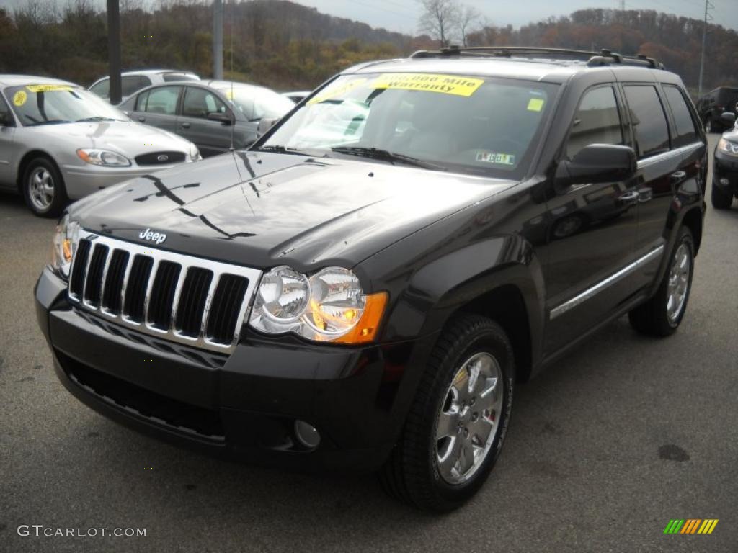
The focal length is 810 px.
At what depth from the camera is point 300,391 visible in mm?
2463

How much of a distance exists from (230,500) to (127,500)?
1.24 feet

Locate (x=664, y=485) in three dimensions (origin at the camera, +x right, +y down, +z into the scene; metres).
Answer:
(1.21, 0.86, 3.31)

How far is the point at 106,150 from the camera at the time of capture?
27.7 feet

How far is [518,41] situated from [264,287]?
19836mm

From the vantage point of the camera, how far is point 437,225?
9.37 ft

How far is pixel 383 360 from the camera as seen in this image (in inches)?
99.7

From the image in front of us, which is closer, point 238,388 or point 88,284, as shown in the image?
point 238,388

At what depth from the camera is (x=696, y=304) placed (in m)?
6.18

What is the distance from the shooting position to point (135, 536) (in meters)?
2.79

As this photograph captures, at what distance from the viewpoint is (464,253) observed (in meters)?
2.87

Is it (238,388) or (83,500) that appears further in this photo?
(83,500)

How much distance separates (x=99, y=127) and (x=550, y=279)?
695 cm

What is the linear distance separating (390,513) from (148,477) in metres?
0.97

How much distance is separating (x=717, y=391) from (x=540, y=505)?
1.83 meters

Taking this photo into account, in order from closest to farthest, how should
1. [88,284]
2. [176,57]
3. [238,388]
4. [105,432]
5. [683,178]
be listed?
[238,388]
[88,284]
[105,432]
[683,178]
[176,57]

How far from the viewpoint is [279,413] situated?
2512 millimetres

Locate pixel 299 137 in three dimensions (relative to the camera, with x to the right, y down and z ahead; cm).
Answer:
(-37, -73, 426)

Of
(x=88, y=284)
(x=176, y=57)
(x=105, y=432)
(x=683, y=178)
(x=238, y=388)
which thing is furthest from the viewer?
(x=176, y=57)

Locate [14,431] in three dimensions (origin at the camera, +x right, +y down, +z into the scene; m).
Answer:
(-1.54, 0.68, 3.51)

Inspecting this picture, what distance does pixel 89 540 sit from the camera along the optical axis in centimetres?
275

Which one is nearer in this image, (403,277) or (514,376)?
(403,277)

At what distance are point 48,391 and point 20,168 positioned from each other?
18.0ft
